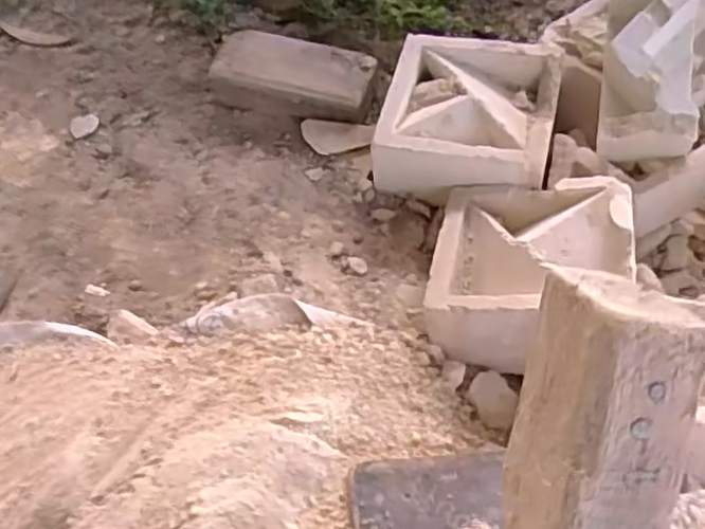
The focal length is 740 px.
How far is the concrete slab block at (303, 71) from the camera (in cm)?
100.7
